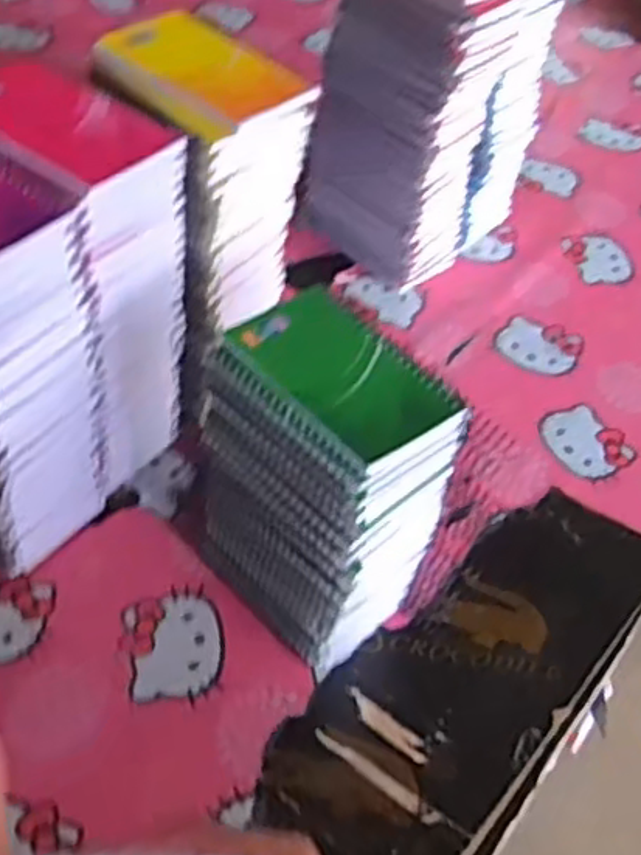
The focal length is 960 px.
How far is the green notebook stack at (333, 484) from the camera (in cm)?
64.6
